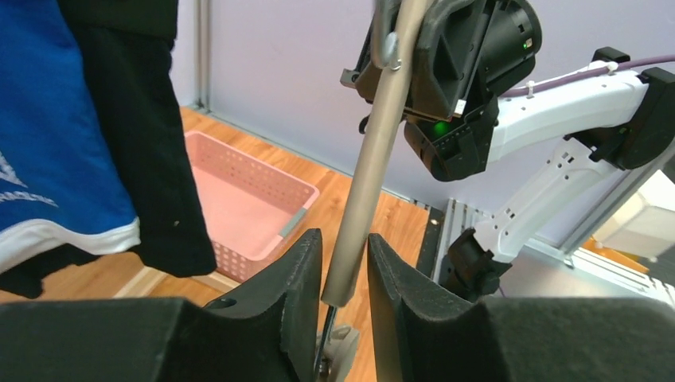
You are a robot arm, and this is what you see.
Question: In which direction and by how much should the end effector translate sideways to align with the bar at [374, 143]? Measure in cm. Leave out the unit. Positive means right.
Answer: +1.2

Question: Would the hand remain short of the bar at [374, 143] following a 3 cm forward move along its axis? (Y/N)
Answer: N.

